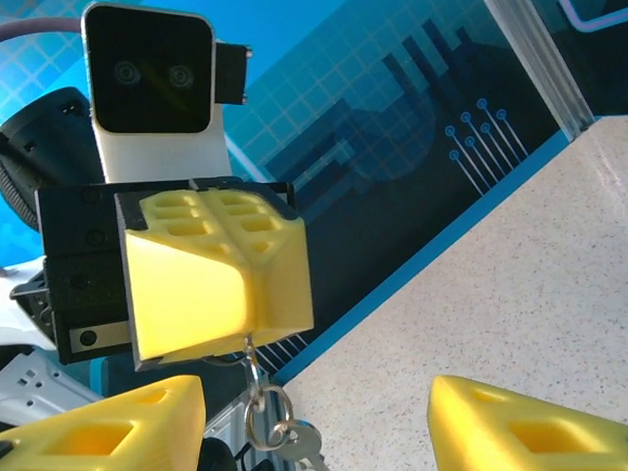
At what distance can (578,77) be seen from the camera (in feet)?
2.37

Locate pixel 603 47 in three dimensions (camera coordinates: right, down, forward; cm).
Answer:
(43.7, -28.5, 64.1)

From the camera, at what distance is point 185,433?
3.25 inches

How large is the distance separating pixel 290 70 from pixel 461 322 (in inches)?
18.30

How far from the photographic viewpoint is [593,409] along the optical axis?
0.35 meters

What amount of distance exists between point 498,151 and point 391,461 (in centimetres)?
57.4

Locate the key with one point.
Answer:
[303, 447]

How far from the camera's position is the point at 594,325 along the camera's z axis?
41.6 cm

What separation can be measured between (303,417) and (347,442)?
11.2 cm

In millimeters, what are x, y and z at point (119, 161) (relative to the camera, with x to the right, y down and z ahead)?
(-74, -28, 160)

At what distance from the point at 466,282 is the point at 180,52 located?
0.54 metres

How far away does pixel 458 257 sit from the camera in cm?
66.9

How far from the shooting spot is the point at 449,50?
28.46 inches

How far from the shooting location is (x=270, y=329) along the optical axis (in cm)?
9.6

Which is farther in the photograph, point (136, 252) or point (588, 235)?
point (588, 235)

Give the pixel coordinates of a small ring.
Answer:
(266,414)

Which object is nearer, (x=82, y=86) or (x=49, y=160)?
(x=49, y=160)

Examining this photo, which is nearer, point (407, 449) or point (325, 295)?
point (407, 449)

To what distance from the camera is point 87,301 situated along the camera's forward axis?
15.3 centimetres
